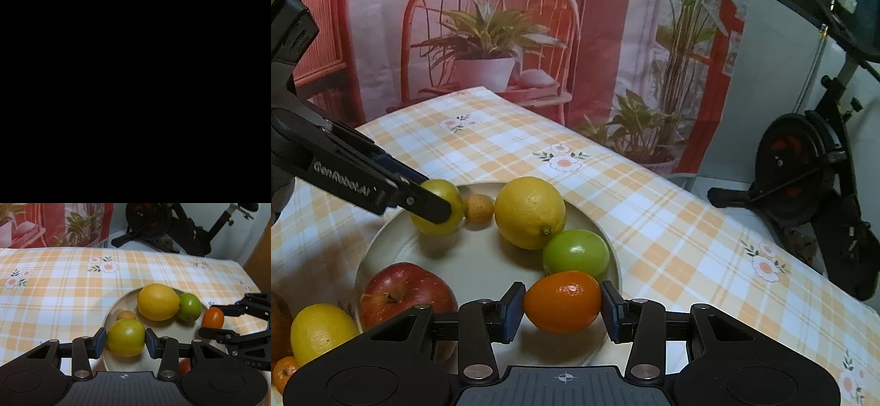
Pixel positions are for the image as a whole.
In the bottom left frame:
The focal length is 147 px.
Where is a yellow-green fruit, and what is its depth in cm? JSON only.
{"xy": [126, 337], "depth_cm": 13.9}
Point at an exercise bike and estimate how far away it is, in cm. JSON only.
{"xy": [167, 217], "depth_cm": 103.2}
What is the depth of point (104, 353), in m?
0.159
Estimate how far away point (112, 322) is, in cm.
19.8
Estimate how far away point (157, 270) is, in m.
0.322
